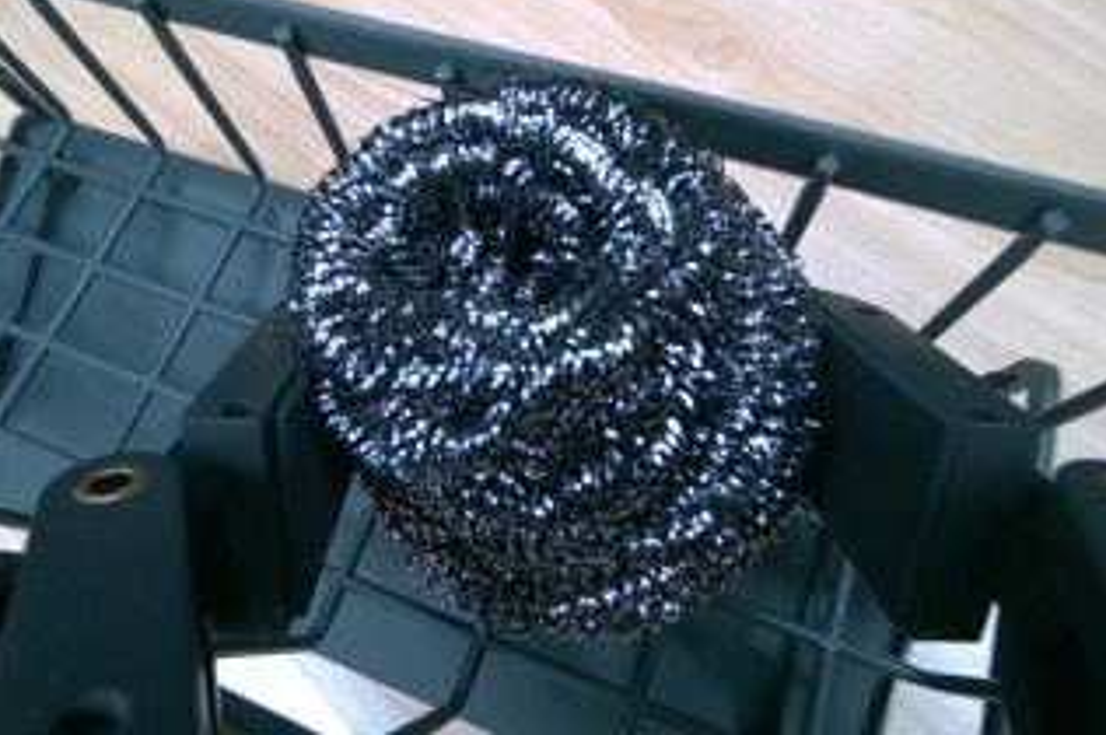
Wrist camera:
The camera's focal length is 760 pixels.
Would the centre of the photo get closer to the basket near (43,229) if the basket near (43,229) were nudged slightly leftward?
no
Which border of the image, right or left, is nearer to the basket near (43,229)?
left
